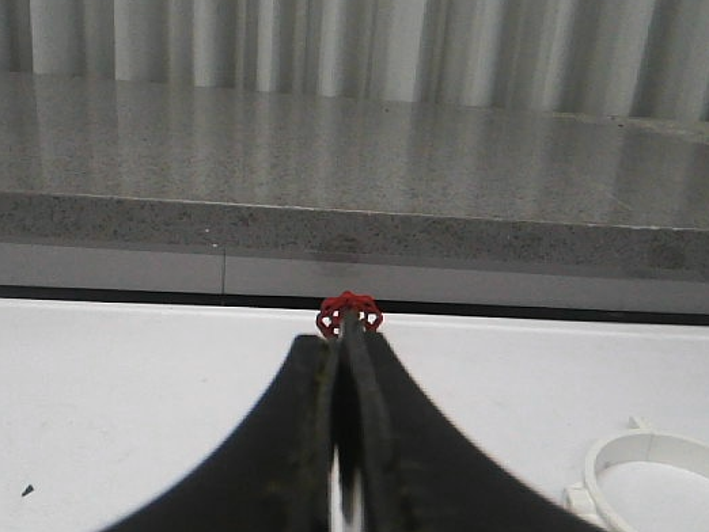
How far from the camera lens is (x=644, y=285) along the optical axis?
0.616m

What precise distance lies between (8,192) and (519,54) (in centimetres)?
84.9

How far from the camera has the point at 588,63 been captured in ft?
3.687

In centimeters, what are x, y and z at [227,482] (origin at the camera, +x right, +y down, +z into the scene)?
(-1.4, 2.3, 7.4)

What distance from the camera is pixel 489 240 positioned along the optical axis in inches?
22.86

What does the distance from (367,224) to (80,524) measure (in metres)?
0.313

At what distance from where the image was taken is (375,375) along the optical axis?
0.105 meters

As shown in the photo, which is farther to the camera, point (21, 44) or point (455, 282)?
point (21, 44)

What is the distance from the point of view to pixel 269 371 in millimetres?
502

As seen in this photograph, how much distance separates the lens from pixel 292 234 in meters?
0.571

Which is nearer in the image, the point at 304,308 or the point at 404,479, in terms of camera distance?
the point at 404,479

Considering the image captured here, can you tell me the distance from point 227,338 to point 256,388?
75 millimetres

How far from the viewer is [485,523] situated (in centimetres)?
6.7

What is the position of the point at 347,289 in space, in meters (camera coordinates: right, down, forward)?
(-0.007, 0.021, 0.602)

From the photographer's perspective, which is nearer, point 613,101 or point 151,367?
point 151,367

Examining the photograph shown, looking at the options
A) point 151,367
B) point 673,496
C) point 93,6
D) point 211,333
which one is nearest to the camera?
point 673,496

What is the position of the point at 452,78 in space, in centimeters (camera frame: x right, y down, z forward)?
(16.5, -31.6, 110.8)

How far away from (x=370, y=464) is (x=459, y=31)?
3.569ft

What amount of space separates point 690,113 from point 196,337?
95.9 centimetres

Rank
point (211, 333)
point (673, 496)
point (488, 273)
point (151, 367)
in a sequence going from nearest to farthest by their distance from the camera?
point (673, 496) → point (151, 367) → point (211, 333) → point (488, 273)

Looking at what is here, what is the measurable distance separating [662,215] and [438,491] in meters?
0.613

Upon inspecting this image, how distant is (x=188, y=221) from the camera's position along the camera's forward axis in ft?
1.835

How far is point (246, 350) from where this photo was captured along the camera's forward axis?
52.5 cm
